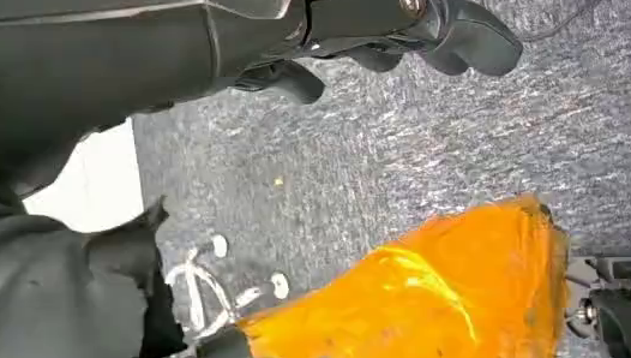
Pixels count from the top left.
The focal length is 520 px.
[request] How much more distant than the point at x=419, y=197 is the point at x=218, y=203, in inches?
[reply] Around 14.9 inches.
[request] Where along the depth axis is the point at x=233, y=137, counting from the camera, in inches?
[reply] Around 41.0 inches.
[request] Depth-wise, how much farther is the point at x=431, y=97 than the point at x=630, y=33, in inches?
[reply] Around 7.6 inches.
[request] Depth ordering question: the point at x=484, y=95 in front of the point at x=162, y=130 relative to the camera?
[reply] Yes.
